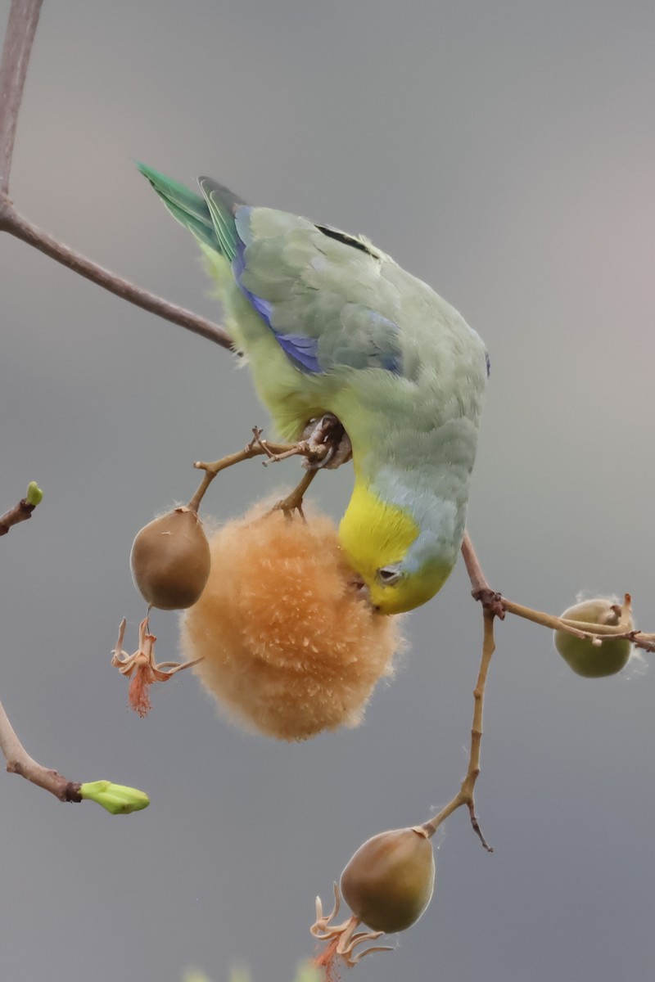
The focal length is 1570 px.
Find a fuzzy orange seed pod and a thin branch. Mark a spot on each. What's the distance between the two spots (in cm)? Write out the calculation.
Fuzzy orange seed pod: pixel (286, 627), depth ≈ 35.6 cm
Thin branch: pixel (476, 742), depth ≈ 37.3 cm
Difference in the image plane ≈ 5.3 cm
Depth difference = 37.3 − 35.6 = 1.7 cm
Distance = √(difference in the image plane² + depth difference²) = √(5.3² + 1.7²) = 5.6 cm
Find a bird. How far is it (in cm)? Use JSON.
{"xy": [354, 375], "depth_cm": 43.2}
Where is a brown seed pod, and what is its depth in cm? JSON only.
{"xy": [390, 879], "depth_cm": 36.8}
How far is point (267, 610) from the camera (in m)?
0.355
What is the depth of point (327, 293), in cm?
44.8
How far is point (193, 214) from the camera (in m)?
0.517
